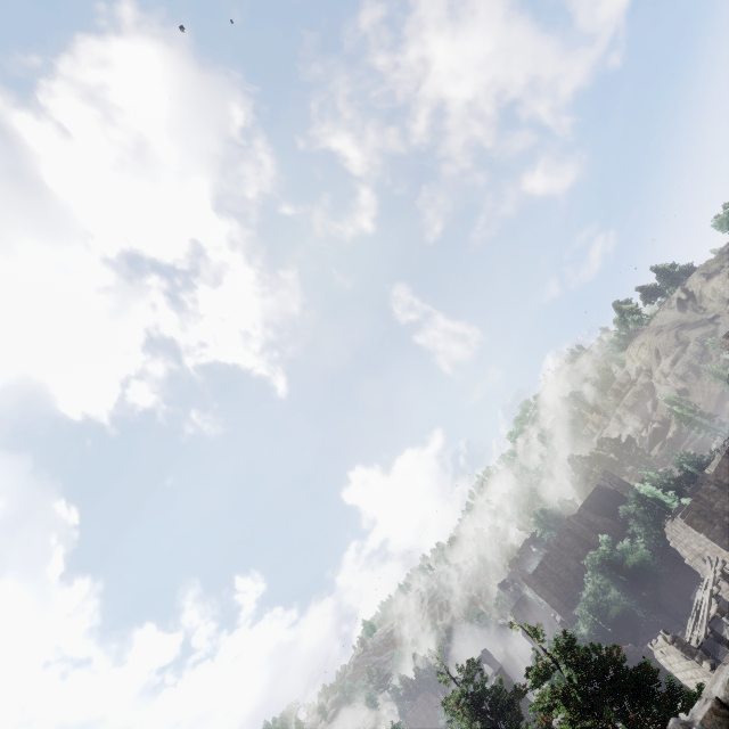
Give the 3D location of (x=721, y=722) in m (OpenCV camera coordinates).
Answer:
(5.01, 5.03, 5.12)

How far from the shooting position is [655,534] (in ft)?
127

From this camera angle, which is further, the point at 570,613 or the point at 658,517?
the point at 570,613

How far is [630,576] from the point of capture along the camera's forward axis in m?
37.0

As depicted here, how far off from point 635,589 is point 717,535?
15.1m

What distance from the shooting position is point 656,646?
68.2 ft

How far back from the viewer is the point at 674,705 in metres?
11.0

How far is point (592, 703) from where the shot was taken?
11180mm

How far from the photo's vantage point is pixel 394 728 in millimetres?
29922

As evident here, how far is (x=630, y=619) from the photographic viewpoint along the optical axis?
34.7m

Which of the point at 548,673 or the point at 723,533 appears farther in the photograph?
the point at 723,533

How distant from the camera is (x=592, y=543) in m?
46.2

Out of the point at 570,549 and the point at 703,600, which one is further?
the point at 570,549

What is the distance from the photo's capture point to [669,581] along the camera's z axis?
4228cm

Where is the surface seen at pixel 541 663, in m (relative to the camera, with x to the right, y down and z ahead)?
(5.66, 9.55, 11.64)

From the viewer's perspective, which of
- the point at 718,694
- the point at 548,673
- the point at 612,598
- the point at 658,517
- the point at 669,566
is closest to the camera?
the point at 718,694

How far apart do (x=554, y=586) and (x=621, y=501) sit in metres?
19.5

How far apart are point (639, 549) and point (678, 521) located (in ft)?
39.4

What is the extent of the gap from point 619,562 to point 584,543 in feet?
31.4

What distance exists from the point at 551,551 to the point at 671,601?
12.3m

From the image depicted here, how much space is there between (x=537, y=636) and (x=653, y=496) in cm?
3727

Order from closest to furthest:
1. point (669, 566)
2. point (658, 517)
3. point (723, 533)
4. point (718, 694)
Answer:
point (718, 694) → point (723, 533) → point (658, 517) → point (669, 566)

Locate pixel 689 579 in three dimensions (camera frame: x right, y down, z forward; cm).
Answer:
(3728, 2461, 4178)
